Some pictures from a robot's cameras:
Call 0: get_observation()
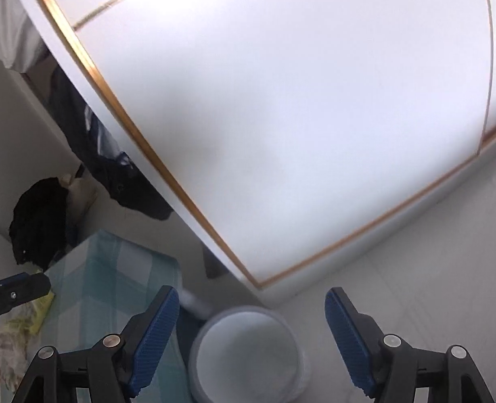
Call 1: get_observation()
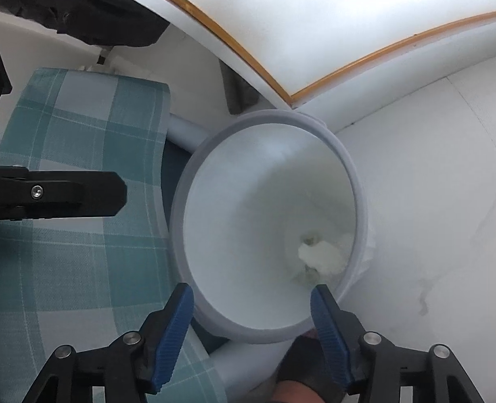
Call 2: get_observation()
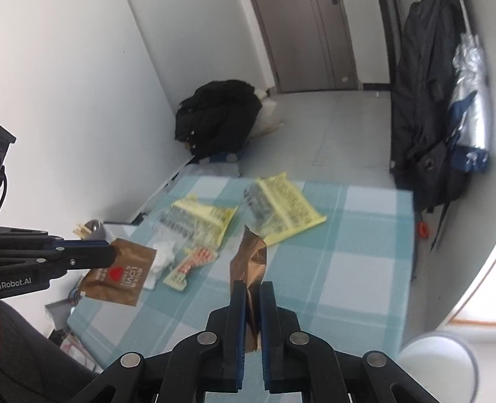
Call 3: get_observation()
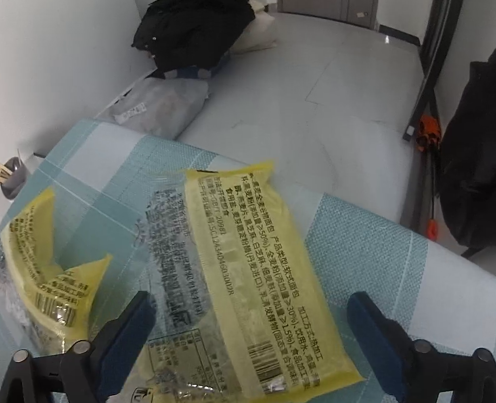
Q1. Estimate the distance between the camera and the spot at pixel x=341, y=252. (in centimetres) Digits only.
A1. 12.2

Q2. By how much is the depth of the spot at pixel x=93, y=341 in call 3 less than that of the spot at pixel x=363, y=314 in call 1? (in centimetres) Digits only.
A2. 25.2

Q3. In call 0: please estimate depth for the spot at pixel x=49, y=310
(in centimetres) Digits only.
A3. 30.0

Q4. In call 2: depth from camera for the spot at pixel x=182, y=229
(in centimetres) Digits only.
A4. 36.0

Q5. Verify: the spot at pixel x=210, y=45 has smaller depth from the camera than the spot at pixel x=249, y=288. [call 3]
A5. no

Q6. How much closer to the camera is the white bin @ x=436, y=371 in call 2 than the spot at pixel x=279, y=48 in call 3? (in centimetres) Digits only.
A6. 89.1

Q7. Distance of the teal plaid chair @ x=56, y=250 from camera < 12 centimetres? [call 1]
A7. no

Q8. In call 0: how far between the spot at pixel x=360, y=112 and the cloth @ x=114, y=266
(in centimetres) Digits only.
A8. 45.1

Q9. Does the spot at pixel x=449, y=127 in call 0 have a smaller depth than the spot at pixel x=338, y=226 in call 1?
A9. no

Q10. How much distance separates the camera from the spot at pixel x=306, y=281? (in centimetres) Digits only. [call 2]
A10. 26.1

